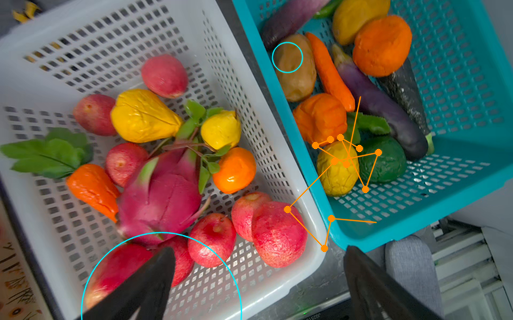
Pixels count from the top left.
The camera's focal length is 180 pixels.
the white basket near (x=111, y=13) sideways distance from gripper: Left by 16.3 cm
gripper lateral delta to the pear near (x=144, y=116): Left by 14.2 cm
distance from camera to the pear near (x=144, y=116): 22.7 cm
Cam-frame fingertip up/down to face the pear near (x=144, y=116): Up
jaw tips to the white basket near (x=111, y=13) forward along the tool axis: 18.6 cm
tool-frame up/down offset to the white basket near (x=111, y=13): Up by 12.9 cm
